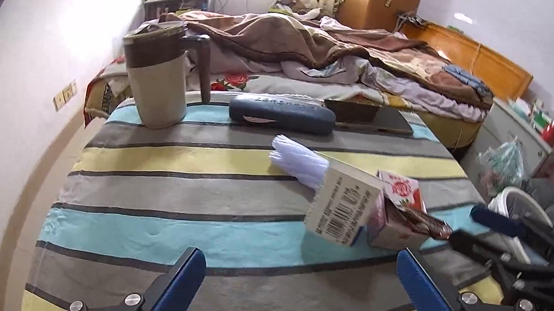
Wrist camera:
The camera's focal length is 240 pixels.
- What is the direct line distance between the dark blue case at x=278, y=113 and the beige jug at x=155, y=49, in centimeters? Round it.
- 18 cm
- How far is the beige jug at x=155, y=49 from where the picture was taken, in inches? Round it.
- Roughly 8 in.
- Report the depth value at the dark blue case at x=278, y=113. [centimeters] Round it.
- The depth is 30 cm.
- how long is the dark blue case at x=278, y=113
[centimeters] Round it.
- 14 cm end to end.
